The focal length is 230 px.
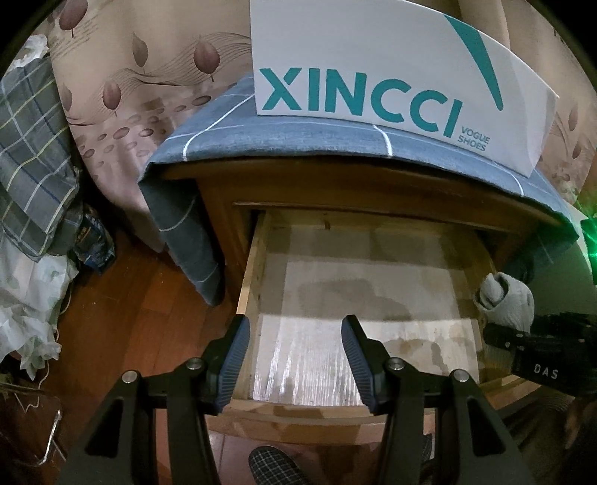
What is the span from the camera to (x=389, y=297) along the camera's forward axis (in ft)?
1.006

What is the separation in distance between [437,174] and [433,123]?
0.048 meters

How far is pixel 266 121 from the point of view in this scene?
0.149m

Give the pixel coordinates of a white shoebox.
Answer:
(392, 56)

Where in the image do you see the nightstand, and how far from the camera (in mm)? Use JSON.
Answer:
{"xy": [216, 194], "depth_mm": 207}

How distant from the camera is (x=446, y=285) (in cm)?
31.2

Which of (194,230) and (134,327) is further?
(134,327)

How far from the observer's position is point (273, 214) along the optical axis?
353mm

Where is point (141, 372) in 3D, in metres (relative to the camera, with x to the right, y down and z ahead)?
(-0.400, 0.303, 0.446)

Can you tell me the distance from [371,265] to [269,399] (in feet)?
0.781

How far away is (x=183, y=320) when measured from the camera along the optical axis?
0.540m

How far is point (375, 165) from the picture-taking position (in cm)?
13.8

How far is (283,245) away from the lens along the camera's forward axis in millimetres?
358

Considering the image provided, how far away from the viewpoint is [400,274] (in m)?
0.328

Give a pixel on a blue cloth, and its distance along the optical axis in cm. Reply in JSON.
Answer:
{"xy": [284, 134], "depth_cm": 12.2}

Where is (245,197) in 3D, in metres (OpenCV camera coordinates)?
(-0.047, -0.057, 0.212)

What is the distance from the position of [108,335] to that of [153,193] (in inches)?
25.08

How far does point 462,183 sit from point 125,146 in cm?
64.7

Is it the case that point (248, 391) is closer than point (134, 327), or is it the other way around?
point (248, 391)

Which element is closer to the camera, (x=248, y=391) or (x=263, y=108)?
(x=263, y=108)
